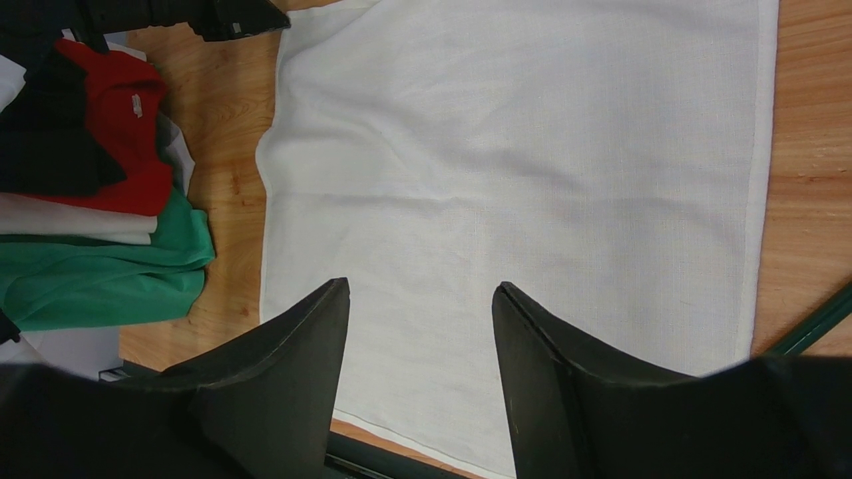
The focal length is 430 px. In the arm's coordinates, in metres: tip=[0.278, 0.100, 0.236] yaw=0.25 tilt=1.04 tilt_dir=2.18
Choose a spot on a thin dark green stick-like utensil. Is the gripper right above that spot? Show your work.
Thin dark green stick-like utensil: pixel (809, 326)
Where the gripper would land: (569, 272)
Error right in the picture ≈ 0.141 m
Error up in the picture ≈ -0.032 m
Picture right, in the arm's axes = (cos(yaw), sin(yaw)) = (cos(0.25), sin(0.25)) = (0.969, 0.247)
Picture up, in the arm's axes = (-sin(yaw), cos(yaw)) = (-0.247, 0.969)
Move = error right * picture right + error up * picture up = 0.141 * (0.969, 0.247) + (-0.032) * (-0.247, 0.969) = (0.145, 0.004) m
New position = tip + move = (0.278, 0.100) + (0.145, 0.004) = (0.423, 0.104) m
Length of the move = sqrt(0.145^2 + 0.004^2) = 0.145 m
Lined up (within 0.02 m)? 0.145 >= 0.02, so no
